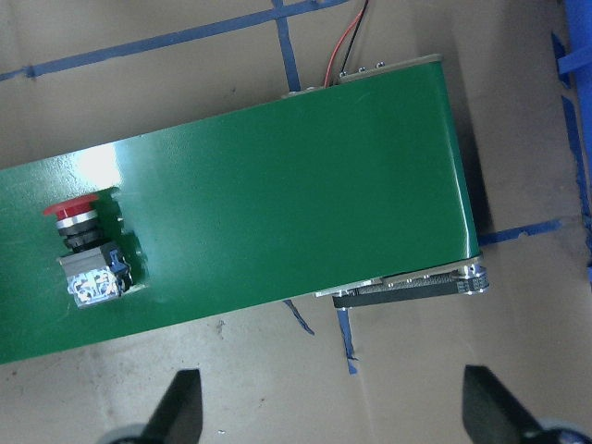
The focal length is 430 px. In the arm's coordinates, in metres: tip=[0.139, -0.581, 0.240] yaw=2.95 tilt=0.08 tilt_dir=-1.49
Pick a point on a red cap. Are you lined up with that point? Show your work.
Red cap: at (68, 208)
Where the gripper would land: (319, 289)
Offset right in the picture ≈ -0.187 m
Offset up in the picture ≈ 0.067 m
Picture right, in the arm's axes = (cos(yaw), sin(yaw)) = (cos(2.95), sin(2.95)) = (-0.982, 0.190)
Picture up, in the arm's axes = (-sin(yaw), cos(yaw)) = (-0.190, -0.982)
Move = offset right * picture right + offset up * picture up = -0.187 * (-0.982, 0.190) + 0.067 * (-0.190, -0.982) = (0.171, -0.101) m
Goal = tip + move = (0.139, -0.581) + (0.171, -0.101) = (0.310, -0.682) m
Distance to move = sqrt(0.171^2 + (-0.101)^2) = 0.199 m
Lined up (within 0.02 m)? 0.199 >= 0.02, so no
